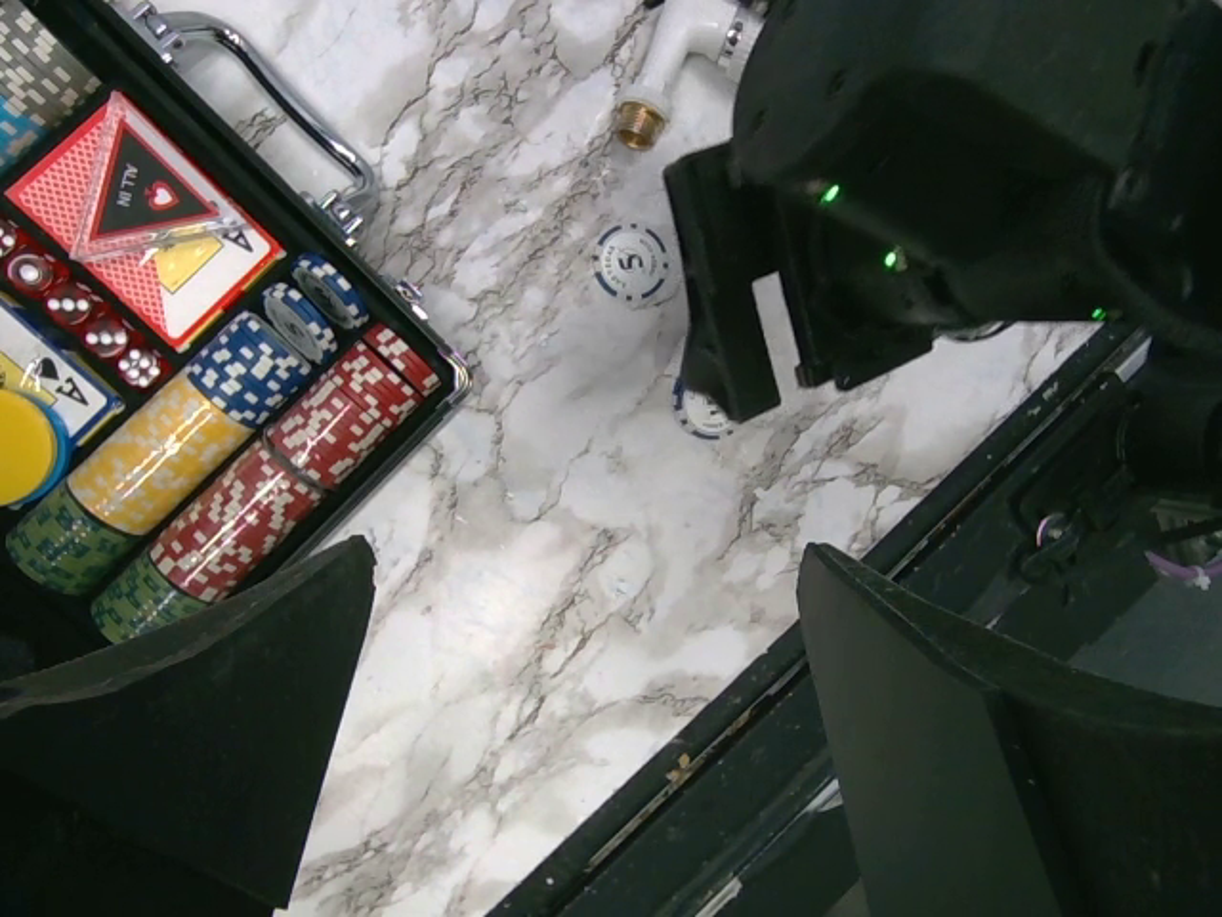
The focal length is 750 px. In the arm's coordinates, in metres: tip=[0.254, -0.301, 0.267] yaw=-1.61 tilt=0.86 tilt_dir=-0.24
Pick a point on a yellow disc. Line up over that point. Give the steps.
Yellow disc: pixel (27, 457)
Where the gripper would land: (499, 484)
Error right in the picture ~ -0.200 m
Error up in the picture ~ 0.017 m
Picture right, in the arm's axes = (cos(yaw), sin(yaw)) = (cos(-1.61), sin(-1.61)) = (-0.039, -0.999)
Picture up, in the arm's axes = (-sin(yaw), cos(yaw)) = (0.999, -0.039)
Move = error right * picture right + error up * picture up = -0.200 * (-0.039, -0.999) + 0.017 * (0.999, -0.039) = (0.025, 0.199) m
Target = tip + move = (0.254, -0.301) + (0.025, 0.199) = (0.279, -0.102) m
Length of the move = sqrt(0.025**2 + 0.199**2) = 0.201 m
Lined up to begin with (within 0.02 m)? 0.201 >= 0.02, so no
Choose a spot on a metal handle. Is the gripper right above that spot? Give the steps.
Metal handle: pixel (172, 33)
Where the gripper would land: (499, 484)
Error right in the picture ~ -0.140 m
Error up in the picture ~ 0.201 m
Picture right, in the arm's axes = (cos(yaw), sin(yaw)) = (cos(-1.61), sin(-1.61)) = (-0.039, -0.999)
Picture up, in the arm's axes = (-sin(yaw), cos(yaw)) = (0.999, -0.039)
Move = error right * picture right + error up * picture up = -0.140 * (-0.039, -0.999) + 0.201 * (0.999, -0.039) = (0.206, 0.132) m
Target = tip + move = (0.254, -0.301) + (0.206, 0.132) = (0.460, -0.169) m
Length of the move = sqrt(0.206**2 + 0.132**2) = 0.245 m
Lined up (within 0.02 m)? 0.245 >= 0.02, so no
